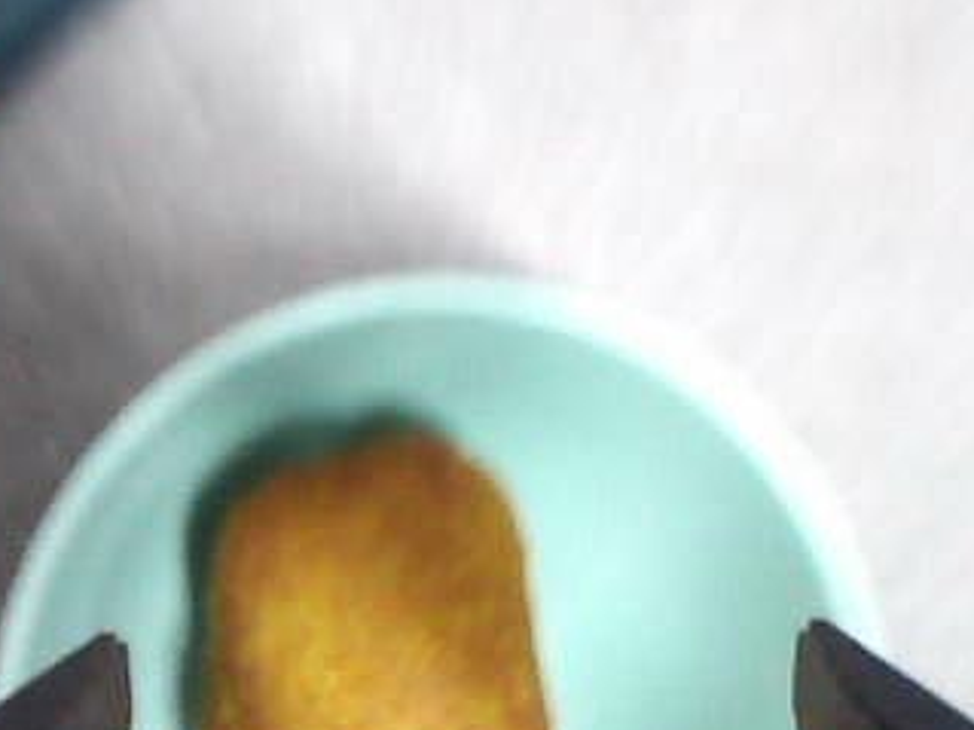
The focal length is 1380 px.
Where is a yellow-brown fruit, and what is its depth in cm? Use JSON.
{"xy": [374, 667], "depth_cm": 19.5}
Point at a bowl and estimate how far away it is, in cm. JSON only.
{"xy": [691, 392], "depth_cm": 20.9}
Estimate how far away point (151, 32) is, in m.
0.256
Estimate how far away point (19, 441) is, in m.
0.238
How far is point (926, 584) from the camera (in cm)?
25.9
